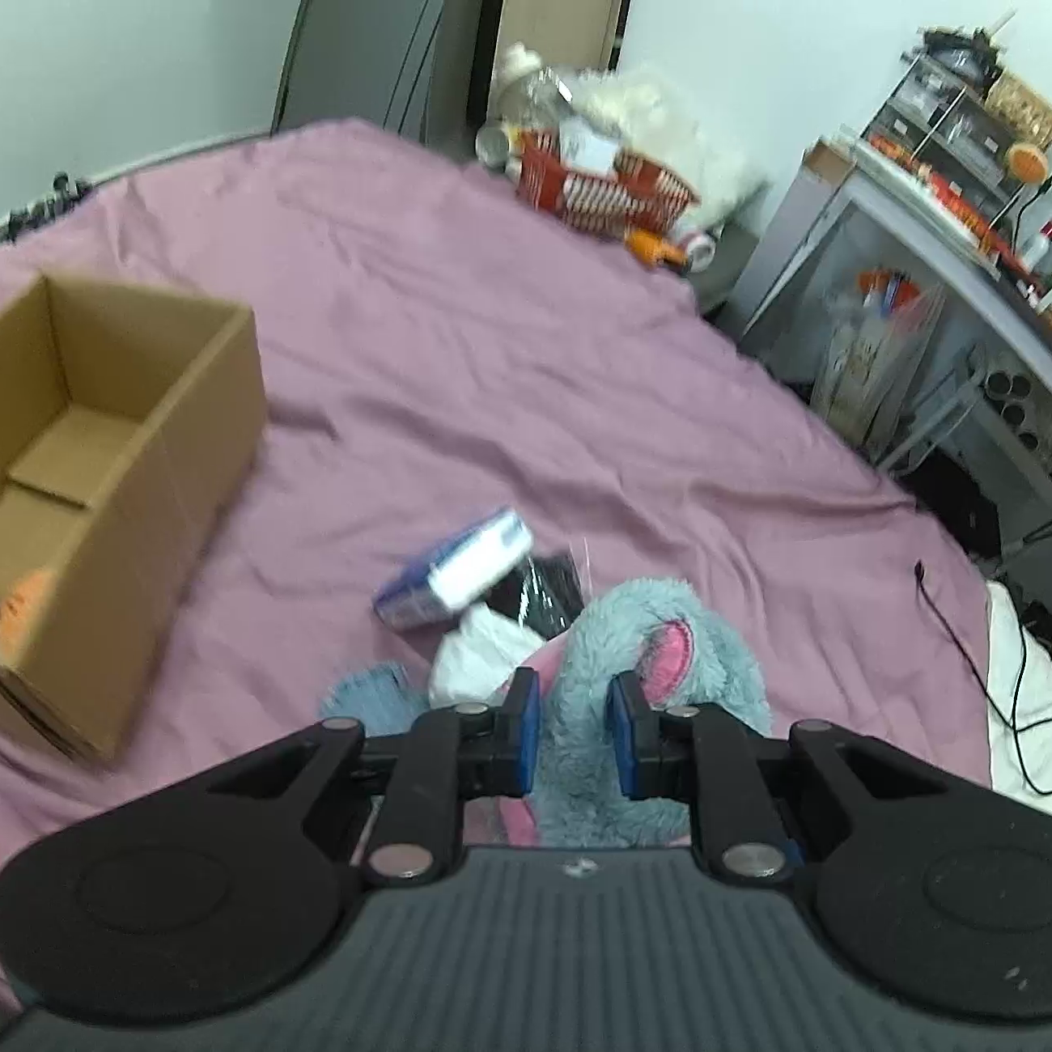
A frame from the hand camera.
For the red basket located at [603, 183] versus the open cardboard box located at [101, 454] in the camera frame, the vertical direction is up.
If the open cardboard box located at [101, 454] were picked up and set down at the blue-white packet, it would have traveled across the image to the right.
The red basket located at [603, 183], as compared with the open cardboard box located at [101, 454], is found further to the right in the image.
